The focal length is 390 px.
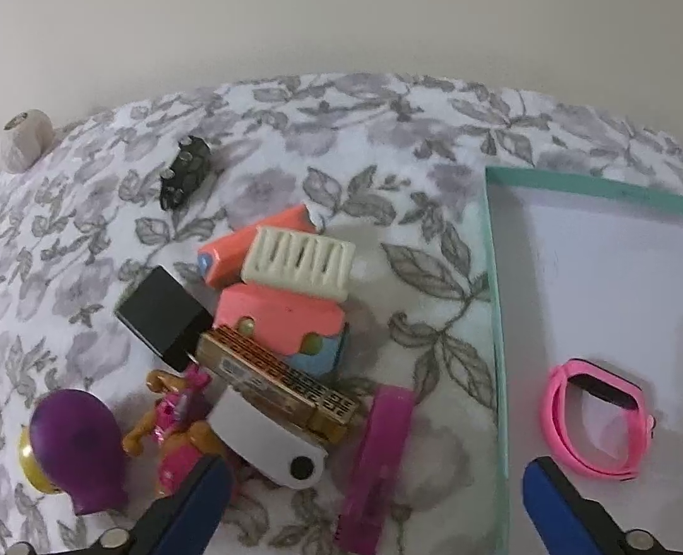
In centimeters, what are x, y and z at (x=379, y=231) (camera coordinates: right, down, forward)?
(2.3, -2.9, 24.0)

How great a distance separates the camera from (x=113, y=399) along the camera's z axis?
20.4 centimetres

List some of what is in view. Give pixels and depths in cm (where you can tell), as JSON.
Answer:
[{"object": "purple bulb toy", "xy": [79, 451], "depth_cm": 14.5}, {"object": "pale yarn ball", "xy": [22, 141]}, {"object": "pink wristband", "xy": [597, 425], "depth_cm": 14.8}, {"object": "magenta comb-like bar", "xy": [375, 465], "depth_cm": 15.4}, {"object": "black box", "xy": [161, 317], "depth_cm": 19.9}, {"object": "mint-rimmed tray", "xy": [504, 346]}]

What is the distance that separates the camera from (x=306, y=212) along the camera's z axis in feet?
0.693

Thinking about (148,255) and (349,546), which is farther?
(148,255)

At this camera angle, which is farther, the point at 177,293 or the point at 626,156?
the point at 626,156

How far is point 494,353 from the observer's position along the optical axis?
17.9 cm

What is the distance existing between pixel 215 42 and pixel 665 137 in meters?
0.516

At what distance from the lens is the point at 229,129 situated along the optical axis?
35.1 centimetres

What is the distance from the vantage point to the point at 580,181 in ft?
0.693

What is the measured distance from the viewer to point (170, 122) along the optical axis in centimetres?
39.3

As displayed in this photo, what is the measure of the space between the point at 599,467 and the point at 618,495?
2.4 cm

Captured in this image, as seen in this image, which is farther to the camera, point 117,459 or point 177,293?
point 177,293

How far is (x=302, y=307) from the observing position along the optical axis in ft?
0.613

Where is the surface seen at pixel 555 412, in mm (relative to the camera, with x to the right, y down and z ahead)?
(95, 57, 146)

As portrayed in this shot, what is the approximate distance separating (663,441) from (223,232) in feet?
0.987

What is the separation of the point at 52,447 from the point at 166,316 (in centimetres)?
9.6

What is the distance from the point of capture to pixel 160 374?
18.3cm
